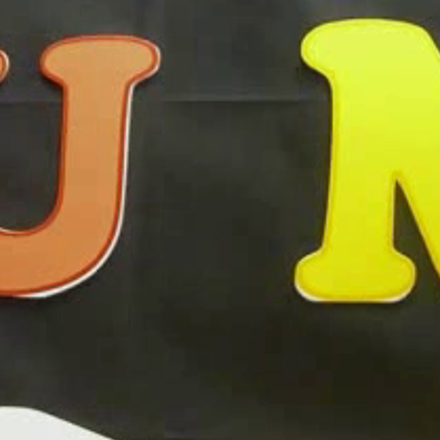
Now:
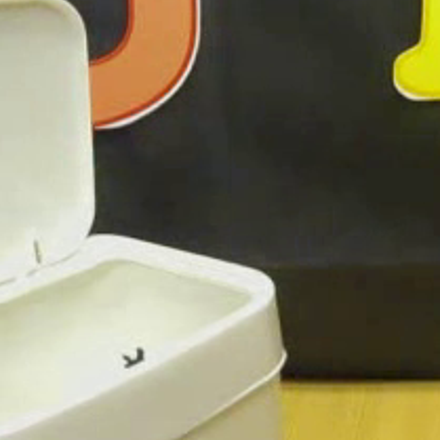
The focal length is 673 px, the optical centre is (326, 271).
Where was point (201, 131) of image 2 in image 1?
[114, 309]
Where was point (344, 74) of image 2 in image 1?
[249, 271]
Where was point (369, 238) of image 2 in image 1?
[260, 416]
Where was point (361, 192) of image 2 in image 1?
[255, 375]
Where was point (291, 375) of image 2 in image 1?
out of view
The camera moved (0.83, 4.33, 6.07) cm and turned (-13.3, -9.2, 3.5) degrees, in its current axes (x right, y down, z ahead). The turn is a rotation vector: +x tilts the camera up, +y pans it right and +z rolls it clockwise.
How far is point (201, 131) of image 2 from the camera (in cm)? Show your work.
Same point in image 1: (114, 309)
Lens distortion: too large to triangulate
Depth ≈ 58.5 cm
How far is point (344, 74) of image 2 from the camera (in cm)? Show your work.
Same point in image 1: (249, 271)
Lens distortion: too large to triangulate
Depth ≈ 55.0 cm
